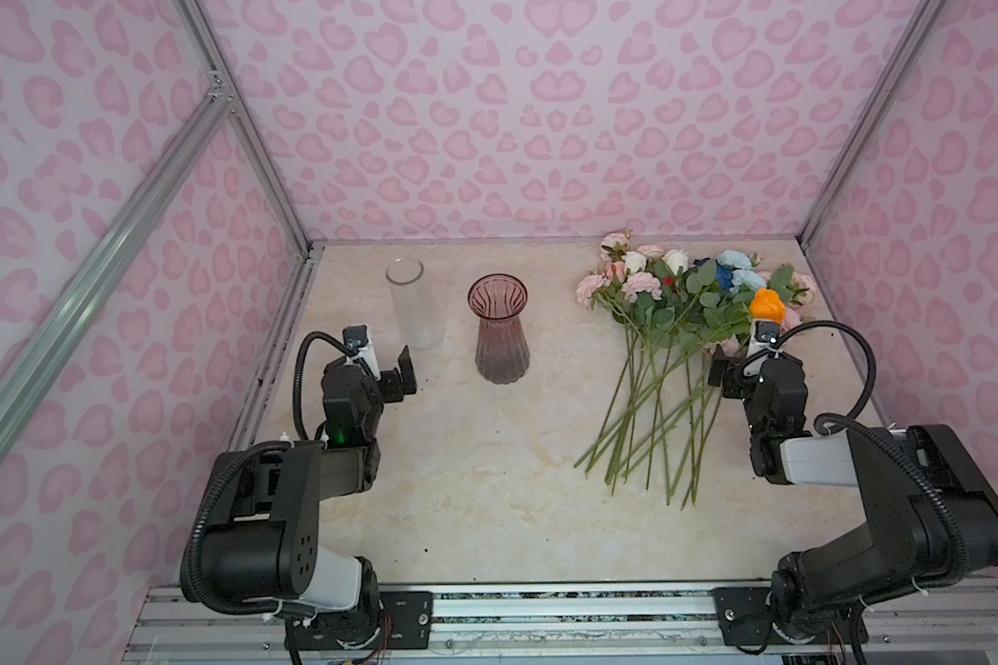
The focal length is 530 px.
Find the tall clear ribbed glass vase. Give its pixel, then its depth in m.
(404, 271), 0.921 m
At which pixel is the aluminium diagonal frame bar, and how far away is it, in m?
(1, 400), 0.541 m
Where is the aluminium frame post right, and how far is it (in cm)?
(852, 158), 106.6 cm
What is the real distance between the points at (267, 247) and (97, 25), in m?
0.513
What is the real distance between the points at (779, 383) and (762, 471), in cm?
12.0
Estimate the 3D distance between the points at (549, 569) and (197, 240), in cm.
79.1
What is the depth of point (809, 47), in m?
0.934
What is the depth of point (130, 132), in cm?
75.0
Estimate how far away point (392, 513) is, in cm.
84.9
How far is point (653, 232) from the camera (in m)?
1.259
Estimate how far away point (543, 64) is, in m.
0.954
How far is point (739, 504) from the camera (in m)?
0.855
